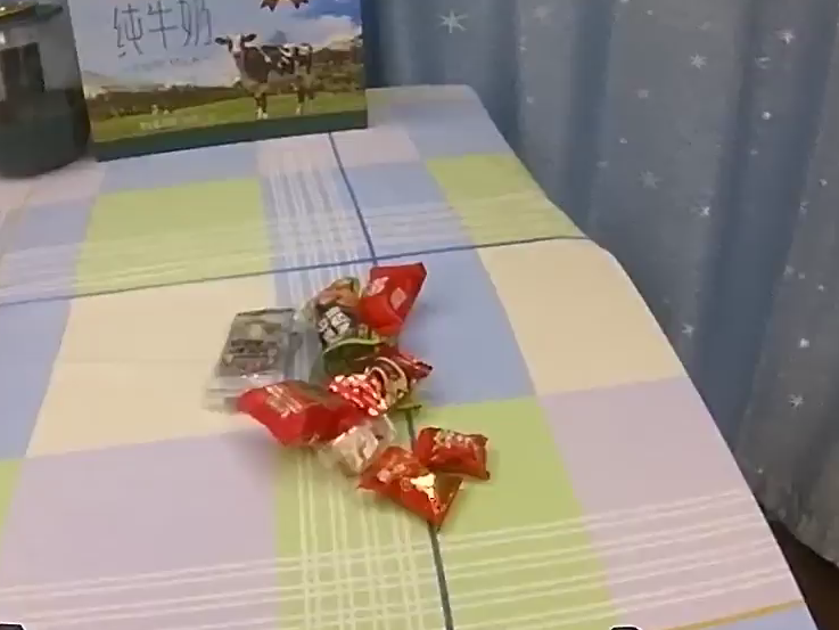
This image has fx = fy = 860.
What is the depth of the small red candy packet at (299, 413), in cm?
44.5
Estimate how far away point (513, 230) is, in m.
0.631
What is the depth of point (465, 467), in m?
0.433
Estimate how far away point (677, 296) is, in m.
1.053
